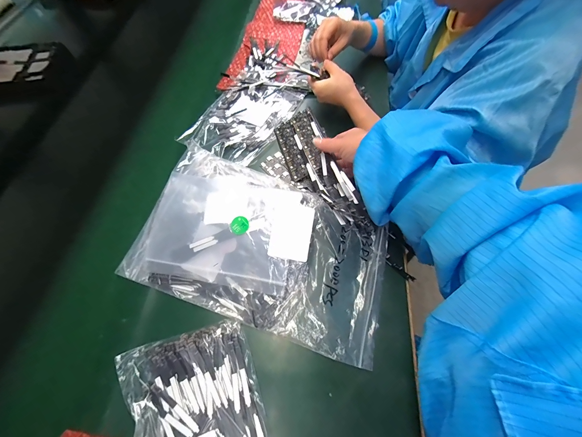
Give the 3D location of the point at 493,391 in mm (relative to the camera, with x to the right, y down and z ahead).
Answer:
(123, 104, 151)

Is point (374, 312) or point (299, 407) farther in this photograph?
point (374, 312)

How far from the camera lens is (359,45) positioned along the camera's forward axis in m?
0.525

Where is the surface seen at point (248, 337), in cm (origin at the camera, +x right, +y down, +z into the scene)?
(-5.4, 14.9, 31.4)

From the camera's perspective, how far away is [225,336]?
0.307 m

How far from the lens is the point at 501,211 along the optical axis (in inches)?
7.92

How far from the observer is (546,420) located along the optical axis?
0.132 metres

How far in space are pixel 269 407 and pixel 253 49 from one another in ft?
2.237

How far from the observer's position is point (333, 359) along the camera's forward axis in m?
0.299

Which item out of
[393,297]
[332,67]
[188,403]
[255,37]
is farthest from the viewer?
[255,37]

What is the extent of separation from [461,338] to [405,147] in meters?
0.187

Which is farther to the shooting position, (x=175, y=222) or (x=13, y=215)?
(x=13, y=215)

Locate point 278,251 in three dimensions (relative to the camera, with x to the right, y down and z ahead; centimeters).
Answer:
(-1.5, 4.2, 31.8)

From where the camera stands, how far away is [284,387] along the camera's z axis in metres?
0.298

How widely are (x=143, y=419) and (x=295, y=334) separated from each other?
0.188 meters

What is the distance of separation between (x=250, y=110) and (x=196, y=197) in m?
0.229

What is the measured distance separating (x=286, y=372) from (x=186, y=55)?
722 millimetres

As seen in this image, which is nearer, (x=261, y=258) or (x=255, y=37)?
(x=261, y=258)

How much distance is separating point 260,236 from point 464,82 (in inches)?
12.51

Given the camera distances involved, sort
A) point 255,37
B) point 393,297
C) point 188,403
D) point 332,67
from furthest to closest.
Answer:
point 255,37 → point 332,67 → point 393,297 → point 188,403

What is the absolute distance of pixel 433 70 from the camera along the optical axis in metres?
0.390

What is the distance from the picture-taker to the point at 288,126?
0.467 m

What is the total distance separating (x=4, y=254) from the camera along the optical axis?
0.440 meters
